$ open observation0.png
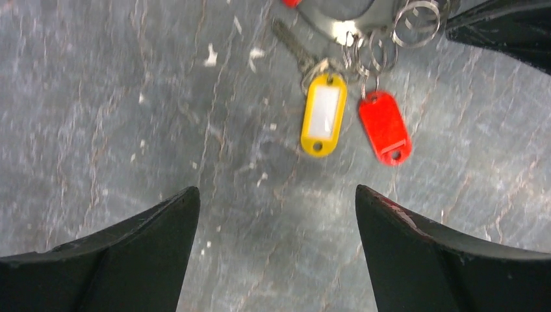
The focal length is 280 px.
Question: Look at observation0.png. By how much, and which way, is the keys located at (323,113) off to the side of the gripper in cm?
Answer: 2.7 centimeters to the right or so.

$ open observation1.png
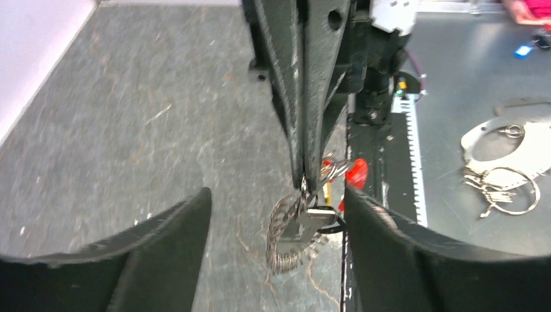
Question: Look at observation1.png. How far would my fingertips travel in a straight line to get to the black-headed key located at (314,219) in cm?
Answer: Distance is 2.7 centimeters.

